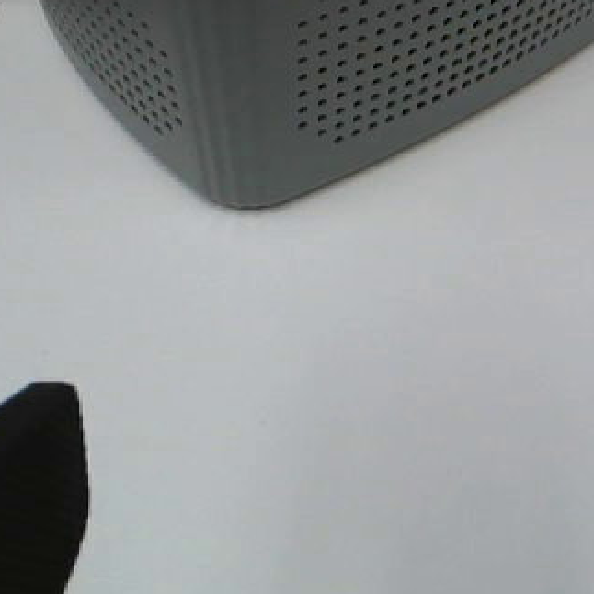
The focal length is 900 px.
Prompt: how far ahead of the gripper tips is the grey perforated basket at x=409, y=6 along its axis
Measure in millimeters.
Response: 322 millimeters

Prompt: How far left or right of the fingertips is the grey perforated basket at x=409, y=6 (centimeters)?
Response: 1.6 centimeters to the right

